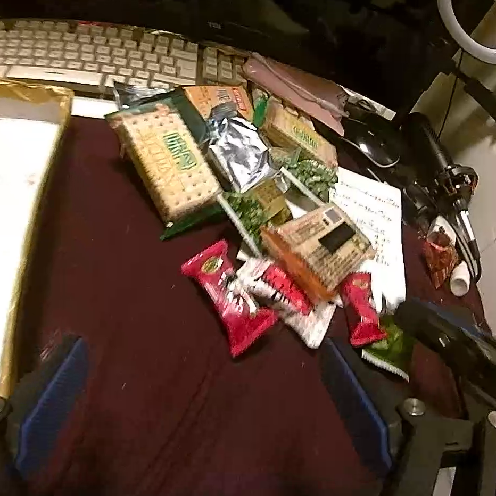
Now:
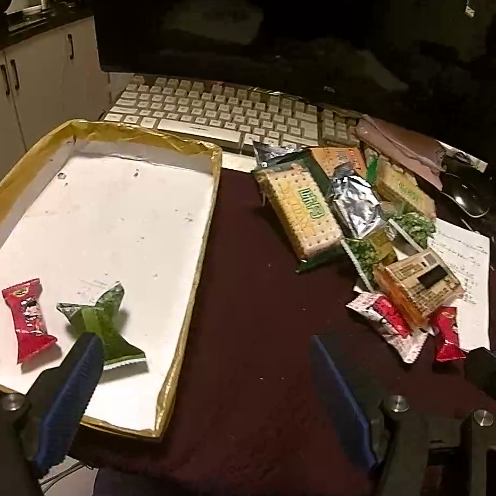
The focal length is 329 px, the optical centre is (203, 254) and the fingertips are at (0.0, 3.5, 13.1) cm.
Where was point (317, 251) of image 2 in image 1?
[187, 211]
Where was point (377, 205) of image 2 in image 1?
[265, 151]
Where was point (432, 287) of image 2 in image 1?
[338, 251]
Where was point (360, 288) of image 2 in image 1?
[244, 254]
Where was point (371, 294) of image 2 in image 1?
[259, 262]
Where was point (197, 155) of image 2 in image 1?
[47, 103]
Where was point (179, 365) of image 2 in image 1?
[8, 372]
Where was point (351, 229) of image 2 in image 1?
[231, 181]
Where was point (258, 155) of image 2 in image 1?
[119, 98]
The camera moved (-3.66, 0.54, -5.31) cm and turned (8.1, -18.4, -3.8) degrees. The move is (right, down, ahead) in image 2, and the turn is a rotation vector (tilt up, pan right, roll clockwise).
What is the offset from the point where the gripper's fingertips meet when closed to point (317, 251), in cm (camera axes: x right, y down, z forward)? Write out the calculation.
In image 1: (187, 211)
Lens distortion: too large to triangulate
Estimated depth ≈ 26.8 cm
Right of the camera ≈ 9.7 cm
Down from the camera ≈ -0.3 cm
Offset = (right, down, depth) - fingertips = (9.7, -0.3, 26.8) - (0.0, 3.5, 13.1) = (9.7, -3.8, 13.7) cm
Is that point where the fingertips would close? no
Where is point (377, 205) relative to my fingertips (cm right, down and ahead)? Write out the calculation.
In image 1: (265, 151)
Lens distortion: too large to triangulate
Estimated depth ≈ 28.7 cm
Right of the camera ≈ 17.0 cm
Down from the camera ≈ -4.8 cm
Offset = (right, down, depth) - fingertips = (17.0, -4.8, 28.7) - (0.0, 3.5, 13.1) = (17.0, -8.3, 15.6) cm
Is that point where the fingertips would close? no
